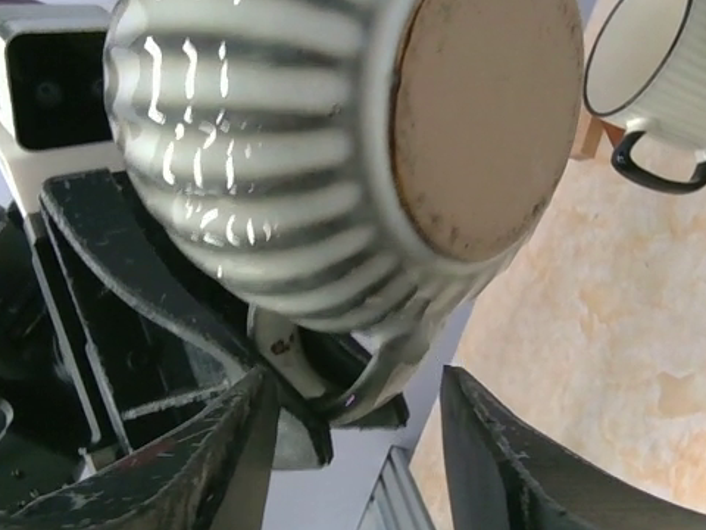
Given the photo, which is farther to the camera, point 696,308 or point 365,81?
point 696,308

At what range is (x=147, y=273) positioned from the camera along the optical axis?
18.4 cm

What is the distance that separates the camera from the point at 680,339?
1.248 feet

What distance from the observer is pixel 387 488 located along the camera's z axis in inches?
29.51

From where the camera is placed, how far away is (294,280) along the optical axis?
10.9cm

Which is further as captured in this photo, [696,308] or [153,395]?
[696,308]

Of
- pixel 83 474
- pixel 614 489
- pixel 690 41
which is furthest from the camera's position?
pixel 690 41

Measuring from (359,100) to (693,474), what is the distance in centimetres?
33.8

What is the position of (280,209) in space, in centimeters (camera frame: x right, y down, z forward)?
(-1.1, -0.9, 10.1)

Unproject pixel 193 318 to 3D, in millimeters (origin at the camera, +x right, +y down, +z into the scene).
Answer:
(-43, 15, 173)

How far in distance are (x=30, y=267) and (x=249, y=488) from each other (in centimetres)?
19.3

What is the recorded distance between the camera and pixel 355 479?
2.584 feet

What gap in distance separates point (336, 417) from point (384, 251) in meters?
0.06

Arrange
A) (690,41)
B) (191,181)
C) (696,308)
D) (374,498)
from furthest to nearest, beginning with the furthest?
(374,498), (696,308), (690,41), (191,181)

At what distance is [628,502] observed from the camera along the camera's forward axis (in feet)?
0.24

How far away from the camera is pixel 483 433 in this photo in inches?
3.96

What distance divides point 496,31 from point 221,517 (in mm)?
86

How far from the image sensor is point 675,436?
35.7cm

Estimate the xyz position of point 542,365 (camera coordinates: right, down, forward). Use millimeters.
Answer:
(157, 84, 521)

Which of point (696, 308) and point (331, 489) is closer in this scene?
point (696, 308)

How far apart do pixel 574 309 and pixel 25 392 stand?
38.8cm

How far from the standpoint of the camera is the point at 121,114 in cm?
11.5

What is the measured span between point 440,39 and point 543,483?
6.4cm
